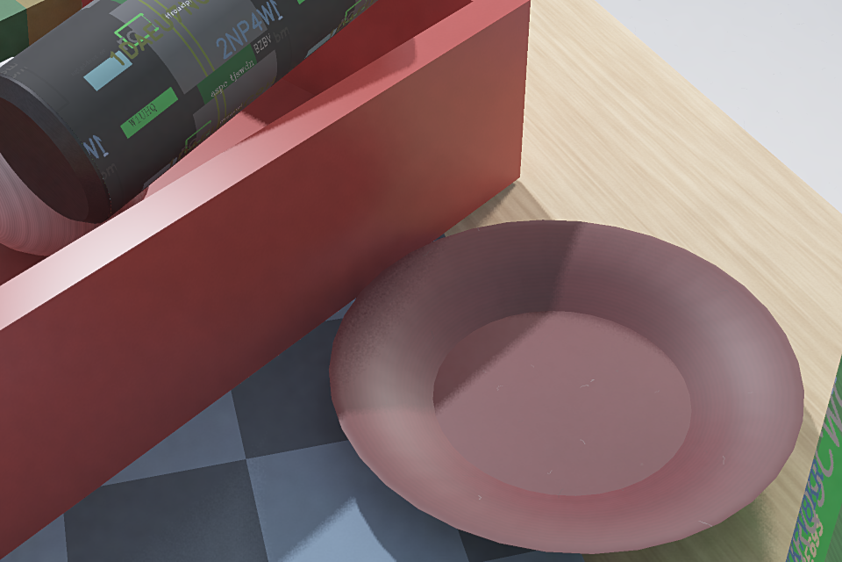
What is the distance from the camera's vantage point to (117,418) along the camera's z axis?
40.9 centimetres

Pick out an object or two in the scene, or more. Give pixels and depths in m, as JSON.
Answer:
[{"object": "plate", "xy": [567, 386], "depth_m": 0.443}]

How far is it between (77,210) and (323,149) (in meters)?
0.075

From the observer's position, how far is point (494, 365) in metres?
0.450

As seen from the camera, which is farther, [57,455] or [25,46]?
[25,46]

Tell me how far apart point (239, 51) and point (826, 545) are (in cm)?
21.8

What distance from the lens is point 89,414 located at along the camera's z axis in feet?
1.309

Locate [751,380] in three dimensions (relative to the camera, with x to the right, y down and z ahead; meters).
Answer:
(0.100, 0.030, 0.433)

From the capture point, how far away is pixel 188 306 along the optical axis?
0.412 metres

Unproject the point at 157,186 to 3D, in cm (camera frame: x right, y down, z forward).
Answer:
(-9.7, -3.5, 52.2)

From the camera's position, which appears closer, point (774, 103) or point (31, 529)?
point (31, 529)

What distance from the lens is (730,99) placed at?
6.209ft

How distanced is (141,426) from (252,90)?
107 millimetres

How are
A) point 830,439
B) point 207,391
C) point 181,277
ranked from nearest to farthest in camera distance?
point 830,439
point 181,277
point 207,391

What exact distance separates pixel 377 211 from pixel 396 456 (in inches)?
3.74

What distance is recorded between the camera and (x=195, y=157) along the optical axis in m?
0.536

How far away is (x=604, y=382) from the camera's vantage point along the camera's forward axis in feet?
1.459

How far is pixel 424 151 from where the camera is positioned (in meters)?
0.473
